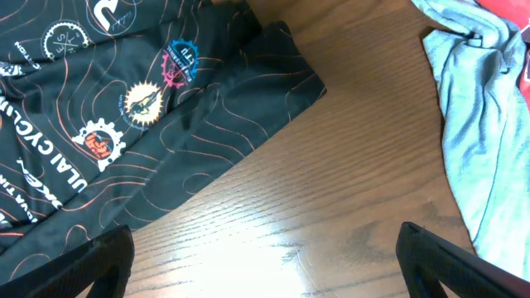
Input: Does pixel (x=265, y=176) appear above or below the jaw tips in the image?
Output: above
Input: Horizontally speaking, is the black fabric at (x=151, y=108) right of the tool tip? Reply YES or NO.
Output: NO
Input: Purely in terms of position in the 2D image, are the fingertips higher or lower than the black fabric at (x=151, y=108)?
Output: lower
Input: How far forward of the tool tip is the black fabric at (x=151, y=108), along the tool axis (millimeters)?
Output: 166 millimeters
